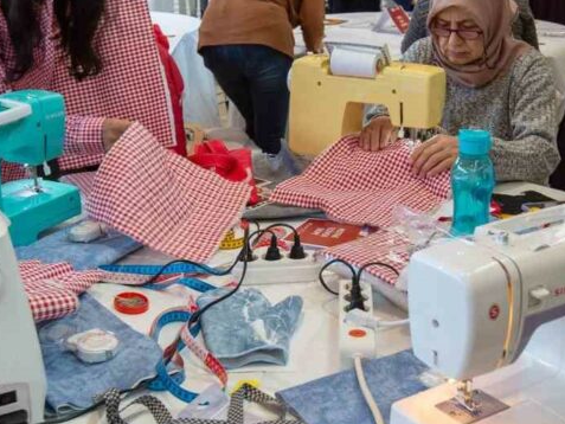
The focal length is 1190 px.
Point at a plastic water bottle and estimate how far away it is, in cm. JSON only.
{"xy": [473, 181], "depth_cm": 210.2}
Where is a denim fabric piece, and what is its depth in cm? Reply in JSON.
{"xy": [350, 406], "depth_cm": 160.4}
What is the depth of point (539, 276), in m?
1.456
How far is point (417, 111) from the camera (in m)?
2.418
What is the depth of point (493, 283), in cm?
142.0
